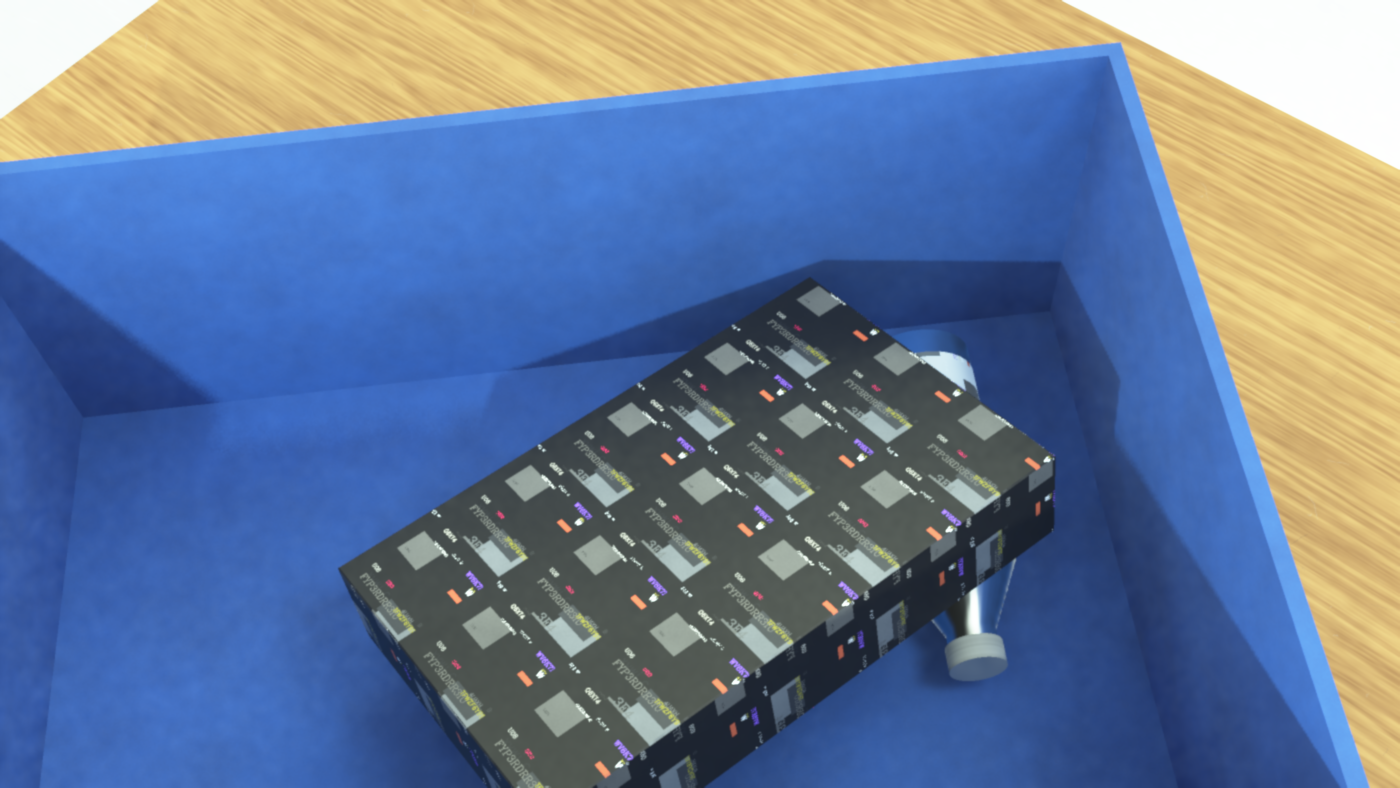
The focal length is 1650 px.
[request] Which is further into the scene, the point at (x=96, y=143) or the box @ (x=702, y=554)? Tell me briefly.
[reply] The point at (x=96, y=143), I'd say.
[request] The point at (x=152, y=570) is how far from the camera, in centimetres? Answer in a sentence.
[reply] It's roughly 93.1 cm from the lens.
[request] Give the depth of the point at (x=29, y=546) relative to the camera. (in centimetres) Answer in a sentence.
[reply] I'd estimate 88.7 cm.
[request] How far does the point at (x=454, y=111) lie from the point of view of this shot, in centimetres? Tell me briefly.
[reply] Roughly 111.3 cm from the viewpoint.
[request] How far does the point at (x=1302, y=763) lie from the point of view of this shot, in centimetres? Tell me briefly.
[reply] Roughly 65.8 cm from the viewpoint.
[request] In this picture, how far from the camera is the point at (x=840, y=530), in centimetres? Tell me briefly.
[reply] Approximately 78.5 cm.
